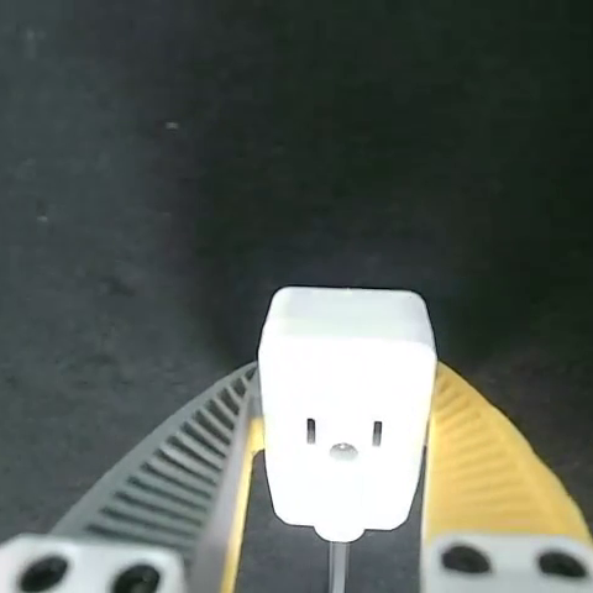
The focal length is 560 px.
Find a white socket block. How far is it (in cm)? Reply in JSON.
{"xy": [347, 355], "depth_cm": 10.3}
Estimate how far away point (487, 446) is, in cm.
9.9
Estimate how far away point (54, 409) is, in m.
0.147
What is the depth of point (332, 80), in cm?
10.7
